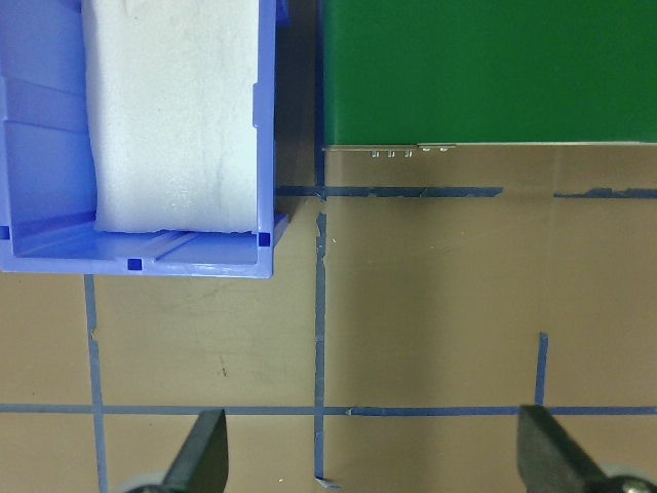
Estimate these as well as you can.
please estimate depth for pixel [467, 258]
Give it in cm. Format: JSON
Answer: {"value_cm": 50.2}
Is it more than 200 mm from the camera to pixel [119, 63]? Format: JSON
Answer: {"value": true}
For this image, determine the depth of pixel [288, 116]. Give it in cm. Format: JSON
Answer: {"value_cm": 46.7}
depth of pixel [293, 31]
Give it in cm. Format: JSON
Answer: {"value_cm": 45.0}
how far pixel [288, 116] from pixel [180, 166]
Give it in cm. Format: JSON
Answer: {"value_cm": 11.4}
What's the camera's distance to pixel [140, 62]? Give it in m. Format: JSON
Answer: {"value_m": 0.432}
